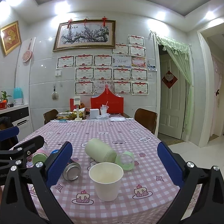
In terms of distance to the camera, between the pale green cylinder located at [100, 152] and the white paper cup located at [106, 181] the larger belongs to the pale green cylinder.
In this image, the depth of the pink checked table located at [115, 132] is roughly 68.2 cm.
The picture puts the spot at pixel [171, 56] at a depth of 149.2 cm.
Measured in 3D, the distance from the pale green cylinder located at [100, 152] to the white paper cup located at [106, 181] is 11.8 cm.
